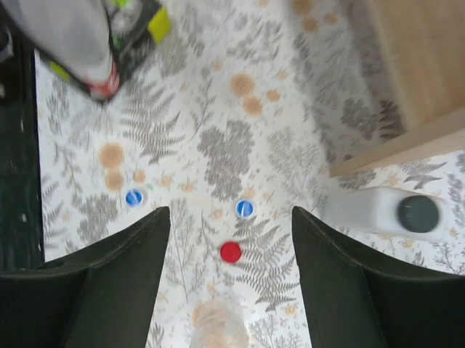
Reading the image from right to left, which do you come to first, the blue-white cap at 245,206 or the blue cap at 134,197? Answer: the blue-white cap
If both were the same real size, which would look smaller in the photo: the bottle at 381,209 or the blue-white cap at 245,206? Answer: the blue-white cap
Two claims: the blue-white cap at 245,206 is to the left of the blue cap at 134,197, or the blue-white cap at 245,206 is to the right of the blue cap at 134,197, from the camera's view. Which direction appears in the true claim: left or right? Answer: right
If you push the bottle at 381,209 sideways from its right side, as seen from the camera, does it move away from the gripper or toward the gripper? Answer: toward the gripper
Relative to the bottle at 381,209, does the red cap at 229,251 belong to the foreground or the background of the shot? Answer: the background
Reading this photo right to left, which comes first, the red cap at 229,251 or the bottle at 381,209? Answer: the bottle
